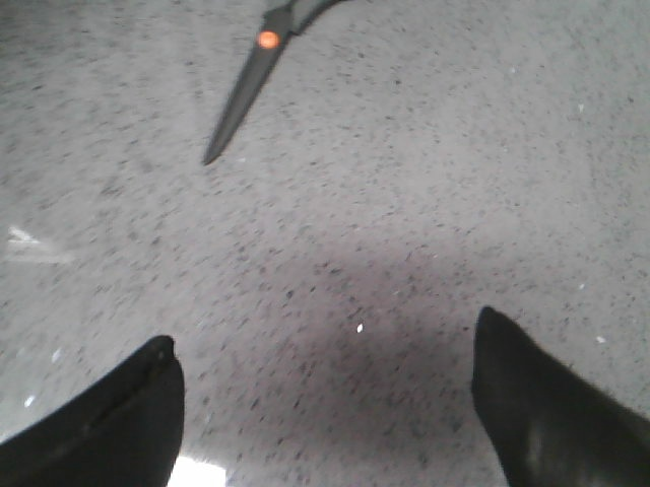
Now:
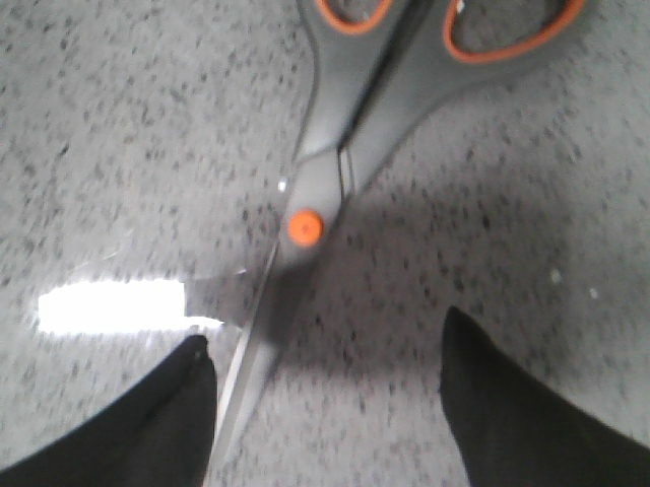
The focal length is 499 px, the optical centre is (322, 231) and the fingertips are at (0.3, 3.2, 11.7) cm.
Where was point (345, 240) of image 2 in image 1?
[290, 51]
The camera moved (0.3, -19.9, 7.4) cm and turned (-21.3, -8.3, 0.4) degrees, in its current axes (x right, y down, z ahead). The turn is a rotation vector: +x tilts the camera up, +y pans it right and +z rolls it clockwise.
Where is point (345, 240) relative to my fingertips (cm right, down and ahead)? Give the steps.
Match in image 1: (290, 51)
Lens distortion: small
Without the rotation = (290, 51) rotated by (21.3, 8.3, -0.4) degrees = (362, -205)
Disparity in y = -205 - 240 = -445 px
Pixels from centre = -205 - 231 = -436 px
Depth = (focal length × move down - pixels from centre × move ahead) / disparity = (499 × (-19.9) - (-436) × 7.4) / (-445) = (-9930.1 - (-3226.4)) / (-445) = -6703.7 / (-445) = 15.1 cm
Right of the camera = (x - centre x) × depth / focal length = (345 - 322) × 15.1 / 499 = 0.7 cm
Down from the camera = (y - centre y) × depth / focal length = (240 - 231) × 15.1 / 499 = 0.3 cm
From the fingertips = (right, down, depth) - fingertips = (0.7, 0.3, 15.1) - (0.3, 3.2, 11.7) = (0.4, -2.9, 3.4) cm
Would closing now pinch that exact spot? no
